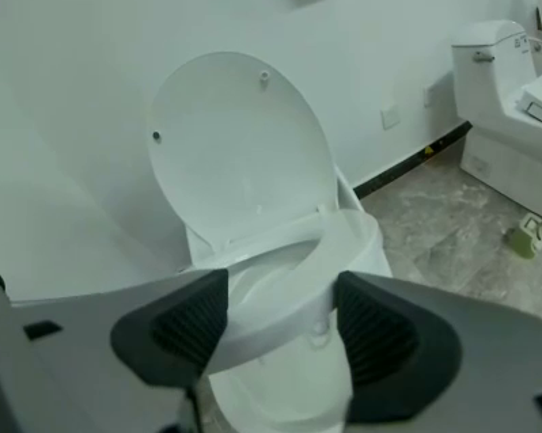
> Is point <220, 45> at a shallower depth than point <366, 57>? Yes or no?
Yes
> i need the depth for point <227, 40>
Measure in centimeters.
45.7
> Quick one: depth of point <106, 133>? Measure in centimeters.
57.2
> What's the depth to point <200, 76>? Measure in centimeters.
30.7
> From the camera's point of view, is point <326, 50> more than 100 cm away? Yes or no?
No
